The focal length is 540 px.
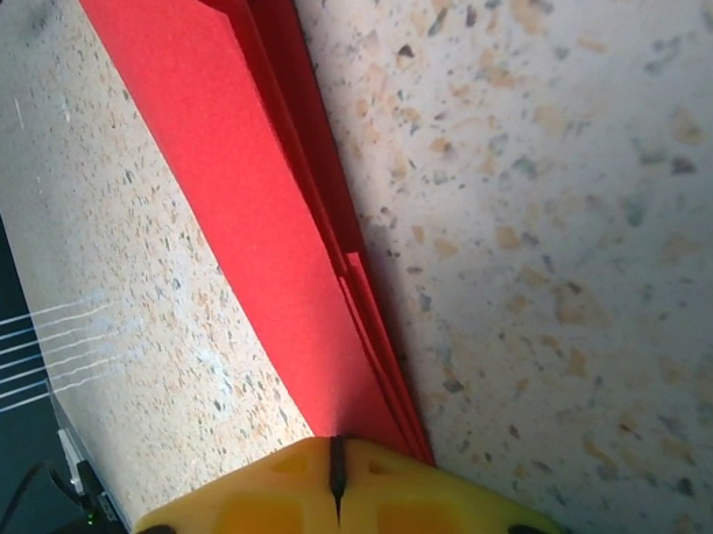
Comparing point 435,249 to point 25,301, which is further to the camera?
point 25,301

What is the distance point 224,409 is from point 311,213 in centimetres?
9.0

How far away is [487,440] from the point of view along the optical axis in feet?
0.228

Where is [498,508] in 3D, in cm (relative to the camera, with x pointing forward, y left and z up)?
(6.6, -1.7, -3.0)

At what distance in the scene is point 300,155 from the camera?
0.077 meters

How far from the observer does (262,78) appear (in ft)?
0.251

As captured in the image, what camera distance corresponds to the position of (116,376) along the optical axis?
0.868ft

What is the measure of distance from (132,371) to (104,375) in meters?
0.079

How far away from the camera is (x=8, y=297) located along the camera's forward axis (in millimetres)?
636

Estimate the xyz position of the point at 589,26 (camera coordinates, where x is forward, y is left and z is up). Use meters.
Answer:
(0.046, -0.020, 0.021)

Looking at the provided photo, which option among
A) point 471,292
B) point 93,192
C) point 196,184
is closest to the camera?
point 471,292

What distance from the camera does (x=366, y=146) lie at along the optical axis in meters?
0.073

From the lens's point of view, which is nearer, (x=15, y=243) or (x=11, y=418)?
(x=15, y=243)

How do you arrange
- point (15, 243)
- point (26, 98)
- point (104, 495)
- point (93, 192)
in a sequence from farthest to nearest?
point (15, 243) → point (104, 495) → point (26, 98) → point (93, 192)

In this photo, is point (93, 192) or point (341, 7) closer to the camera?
point (341, 7)

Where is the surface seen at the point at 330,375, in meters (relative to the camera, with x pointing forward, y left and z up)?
(0.091, 0.004, -0.018)

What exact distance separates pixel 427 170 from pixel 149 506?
298 millimetres

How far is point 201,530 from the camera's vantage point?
0.060 meters

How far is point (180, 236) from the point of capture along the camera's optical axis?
0.138 meters

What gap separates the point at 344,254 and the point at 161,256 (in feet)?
0.313

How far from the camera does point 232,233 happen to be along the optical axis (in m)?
0.105

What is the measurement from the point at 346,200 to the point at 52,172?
239 millimetres
